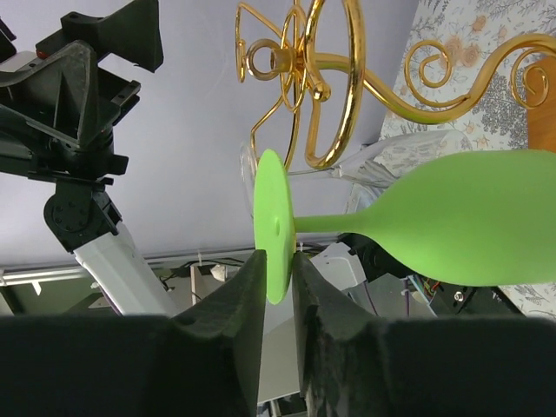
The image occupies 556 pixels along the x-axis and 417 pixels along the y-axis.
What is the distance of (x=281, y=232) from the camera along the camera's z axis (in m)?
0.164

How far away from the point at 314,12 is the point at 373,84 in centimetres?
11.1

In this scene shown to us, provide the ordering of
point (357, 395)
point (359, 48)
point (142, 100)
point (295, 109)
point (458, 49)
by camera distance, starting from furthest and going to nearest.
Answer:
point (142, 100), point (458, 49), point (295, 109), point (359, 48), point (357, 395)

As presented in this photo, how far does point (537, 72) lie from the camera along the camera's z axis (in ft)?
1.167

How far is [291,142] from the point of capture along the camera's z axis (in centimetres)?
21.3

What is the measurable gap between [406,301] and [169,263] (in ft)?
1.811

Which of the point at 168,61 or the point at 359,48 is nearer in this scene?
the point at 359,48

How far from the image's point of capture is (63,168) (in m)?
0.375

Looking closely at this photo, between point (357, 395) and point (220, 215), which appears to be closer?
point (357, 395)

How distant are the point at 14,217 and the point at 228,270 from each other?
0.475 m

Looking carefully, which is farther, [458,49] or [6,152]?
[458,49]

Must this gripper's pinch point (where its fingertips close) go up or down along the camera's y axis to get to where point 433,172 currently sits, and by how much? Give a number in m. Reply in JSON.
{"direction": "up", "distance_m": 0.040}

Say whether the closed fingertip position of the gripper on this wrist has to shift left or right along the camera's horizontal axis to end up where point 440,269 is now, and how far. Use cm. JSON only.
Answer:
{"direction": "right", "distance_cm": 8.4}

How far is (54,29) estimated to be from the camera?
51.5cm

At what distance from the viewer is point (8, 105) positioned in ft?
0.898

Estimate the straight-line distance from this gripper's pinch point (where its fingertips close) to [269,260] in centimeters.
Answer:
3.2

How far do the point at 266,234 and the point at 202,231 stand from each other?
2.201 ft

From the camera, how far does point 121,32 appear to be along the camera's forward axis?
0.324m

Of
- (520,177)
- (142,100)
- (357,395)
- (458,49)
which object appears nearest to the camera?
(357,395)

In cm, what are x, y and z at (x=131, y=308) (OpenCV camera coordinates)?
(-18.9, 12.2, 42.9)

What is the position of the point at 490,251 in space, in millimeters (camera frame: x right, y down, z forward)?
(104, 19, 167)

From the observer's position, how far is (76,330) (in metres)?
0.033

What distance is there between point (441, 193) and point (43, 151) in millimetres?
385

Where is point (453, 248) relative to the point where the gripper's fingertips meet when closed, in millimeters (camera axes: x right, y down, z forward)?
(88, -1, 21)

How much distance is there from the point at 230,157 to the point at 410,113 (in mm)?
545

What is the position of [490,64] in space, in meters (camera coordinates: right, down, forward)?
(0.143, -0.101, 0.229)

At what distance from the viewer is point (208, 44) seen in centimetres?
57.7
